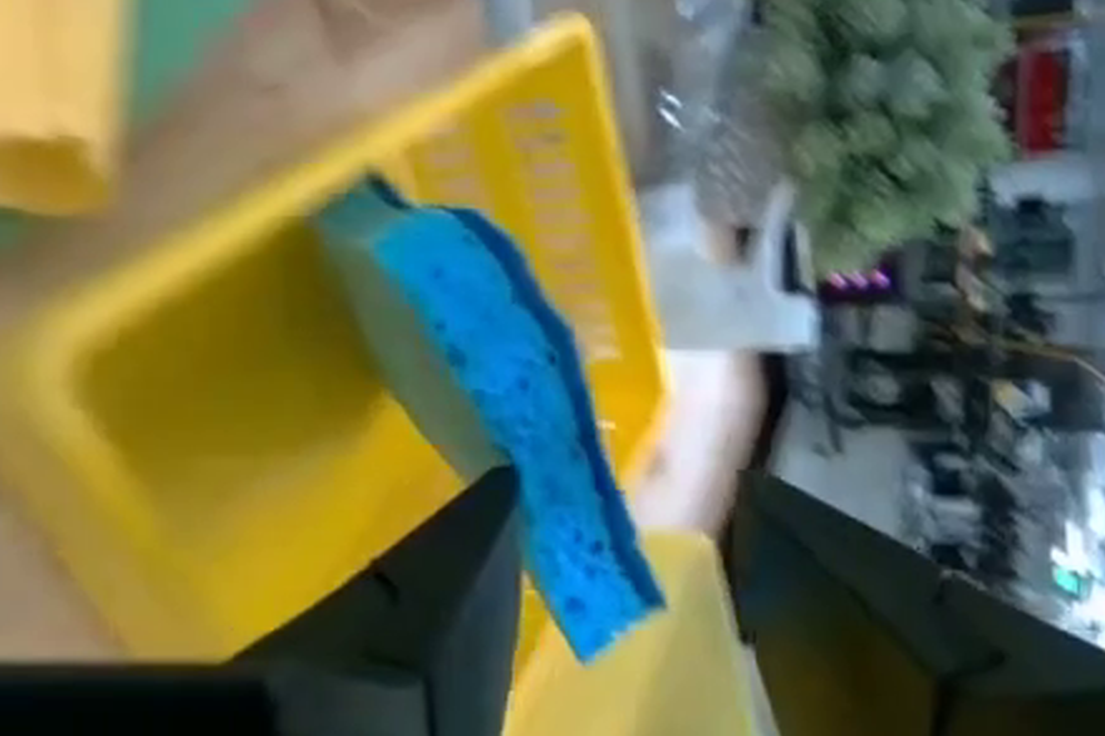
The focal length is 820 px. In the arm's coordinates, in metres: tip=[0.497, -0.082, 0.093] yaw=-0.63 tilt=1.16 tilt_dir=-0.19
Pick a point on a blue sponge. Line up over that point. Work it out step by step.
Blue sponge: at (503, 420)
Where the gripper would land: (136, 471)
Gap right in the image ≈ 0.002 m
Gap up in the image ≈ 0.010 m
Image right, in the arm's axes = (cos(yaw), sin(yaw)) = (cos(-0.63), sin(-0.63)) = (0.808, -0.589)
Image up, in the arm's axes = (-sin(yaw), cos(yaw)) = (0.589, 0.808)
Move = gap right · image right + gap up · image up = 0.002 · (0.808, -0.589) + 0.010 · (0.589, 0.808) = (0.008, 0.007) m
Target = tip + move = (0.497, -0.082) + (0.008, 0.007) = (0.505, -0.075) m
Distance to move = √(0.008² + 0.007²) = 0.011 m
Lined up before the move (within 0.02 m)? 0.011 < 0.02, so yes
